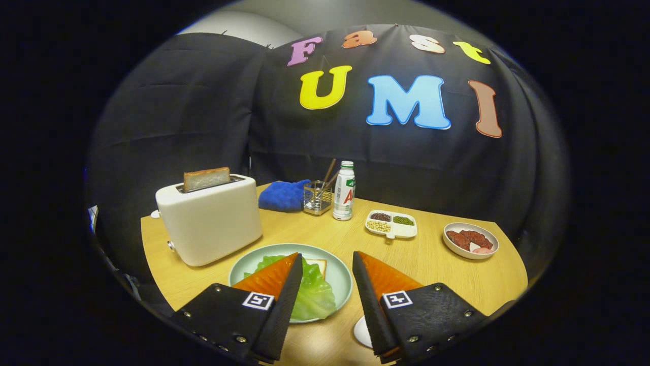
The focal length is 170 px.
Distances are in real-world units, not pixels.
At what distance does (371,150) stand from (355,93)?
0.325 metres

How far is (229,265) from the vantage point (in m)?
0.266

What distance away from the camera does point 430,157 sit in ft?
1.837

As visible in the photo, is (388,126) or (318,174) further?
(318,174)

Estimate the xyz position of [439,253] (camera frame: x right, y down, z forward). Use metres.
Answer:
(0.273, 0.184, 0.320)

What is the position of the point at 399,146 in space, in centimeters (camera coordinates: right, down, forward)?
(27.9, -20.1, 61.1)

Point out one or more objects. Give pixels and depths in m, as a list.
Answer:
- desk (436, 264): 0.283 m
- bread slice (320, 263): 0.281 m

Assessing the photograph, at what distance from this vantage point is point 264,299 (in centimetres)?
6.3

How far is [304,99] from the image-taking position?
76.5 cm

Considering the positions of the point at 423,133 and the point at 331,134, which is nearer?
the point at 423,133

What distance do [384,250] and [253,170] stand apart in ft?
3.399

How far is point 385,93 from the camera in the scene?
0.576 m

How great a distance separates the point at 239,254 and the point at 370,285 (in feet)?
1.087

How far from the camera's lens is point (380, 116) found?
0.617 metres

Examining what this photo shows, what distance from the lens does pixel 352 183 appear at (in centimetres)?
49.3

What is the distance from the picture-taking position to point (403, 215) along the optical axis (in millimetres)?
526

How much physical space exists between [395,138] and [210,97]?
1118 mm
